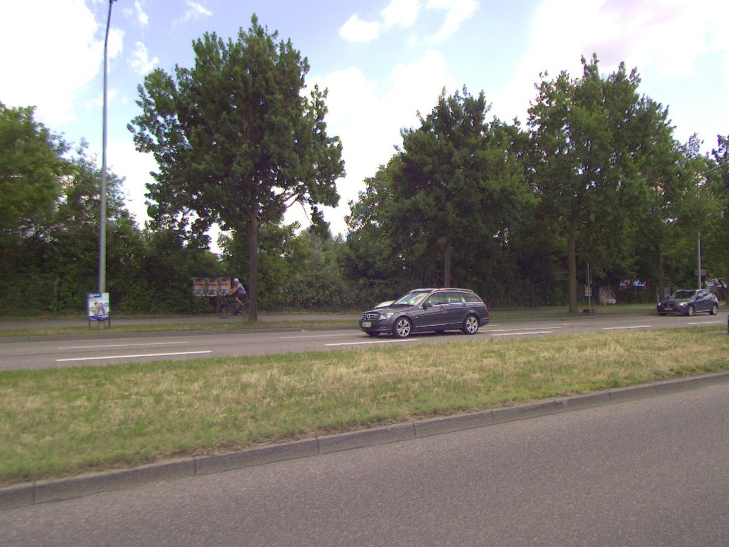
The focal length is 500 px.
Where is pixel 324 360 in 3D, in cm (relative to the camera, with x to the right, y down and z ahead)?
(-63, 129, 773)

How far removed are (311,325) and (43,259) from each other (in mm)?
13742

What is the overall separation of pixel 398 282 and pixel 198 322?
47.4 feet

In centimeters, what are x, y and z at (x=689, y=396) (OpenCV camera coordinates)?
(409, 148, 647)

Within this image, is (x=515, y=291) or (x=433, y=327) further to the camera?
(x=515, y=291)

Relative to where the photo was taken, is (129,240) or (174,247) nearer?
(174,247)

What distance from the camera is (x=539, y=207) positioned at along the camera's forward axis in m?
34.1

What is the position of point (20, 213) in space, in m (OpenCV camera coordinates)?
(-13.81, -2.33, 19.78)

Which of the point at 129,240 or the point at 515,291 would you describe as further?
the point at 515,291

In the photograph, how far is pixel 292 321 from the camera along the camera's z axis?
19.7m

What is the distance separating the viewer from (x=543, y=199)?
28.5 meters

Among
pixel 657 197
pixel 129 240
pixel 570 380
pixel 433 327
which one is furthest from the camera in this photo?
pixel 657 197

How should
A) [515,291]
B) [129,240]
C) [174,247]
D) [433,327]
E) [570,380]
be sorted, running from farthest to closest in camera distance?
[515,291] → [129,240] → [174,247] → [433,327] → [570,380]

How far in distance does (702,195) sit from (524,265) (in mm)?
13560

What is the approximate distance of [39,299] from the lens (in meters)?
20.3

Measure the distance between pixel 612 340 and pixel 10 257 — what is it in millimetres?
22151

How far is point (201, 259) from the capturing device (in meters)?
24.1

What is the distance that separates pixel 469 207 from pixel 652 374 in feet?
57.3

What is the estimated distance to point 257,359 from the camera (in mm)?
7800

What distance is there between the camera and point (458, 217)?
80.1 feet

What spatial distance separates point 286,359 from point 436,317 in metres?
8.78

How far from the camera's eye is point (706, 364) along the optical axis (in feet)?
25.8

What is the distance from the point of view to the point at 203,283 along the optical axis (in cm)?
2384
